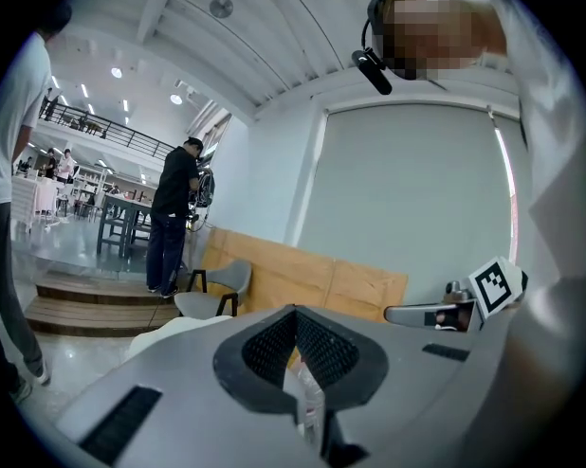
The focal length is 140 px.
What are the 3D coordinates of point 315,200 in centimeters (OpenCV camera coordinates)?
(20.0, -30.3, 125.3)

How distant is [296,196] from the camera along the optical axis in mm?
1182

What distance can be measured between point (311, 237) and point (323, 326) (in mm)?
1148

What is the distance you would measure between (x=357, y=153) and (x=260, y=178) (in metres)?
1.00

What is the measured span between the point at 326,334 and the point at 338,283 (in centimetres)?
81.8

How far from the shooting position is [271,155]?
4.733ft

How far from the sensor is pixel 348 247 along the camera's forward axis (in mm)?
1031

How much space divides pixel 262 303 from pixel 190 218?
3.706 feet

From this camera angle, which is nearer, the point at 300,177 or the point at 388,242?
the point at 388,242

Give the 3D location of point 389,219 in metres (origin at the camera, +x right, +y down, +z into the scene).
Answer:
(0.684, -0.104, 0.901)

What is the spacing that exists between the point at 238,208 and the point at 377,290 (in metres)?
1.54

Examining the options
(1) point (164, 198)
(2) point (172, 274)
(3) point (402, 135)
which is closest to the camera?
(3) point (402, 135)

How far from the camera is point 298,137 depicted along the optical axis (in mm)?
1272

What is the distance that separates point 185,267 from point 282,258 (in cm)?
173.9

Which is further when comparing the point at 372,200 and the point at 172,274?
the point at 172,274

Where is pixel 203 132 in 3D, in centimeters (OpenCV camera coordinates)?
(-401.0, -455.7, 495.3)

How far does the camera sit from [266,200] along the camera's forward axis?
52.49 inches

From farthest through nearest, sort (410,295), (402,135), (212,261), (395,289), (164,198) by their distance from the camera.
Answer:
(212,261)
(164,198)
(402,135)
(410,295)
(395,289)

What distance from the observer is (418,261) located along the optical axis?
2.476ft

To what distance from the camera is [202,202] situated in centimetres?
137.2

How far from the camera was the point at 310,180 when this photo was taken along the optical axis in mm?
1287

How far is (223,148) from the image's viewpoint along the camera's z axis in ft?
7.74

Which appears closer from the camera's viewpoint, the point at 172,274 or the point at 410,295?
the point at 410,295
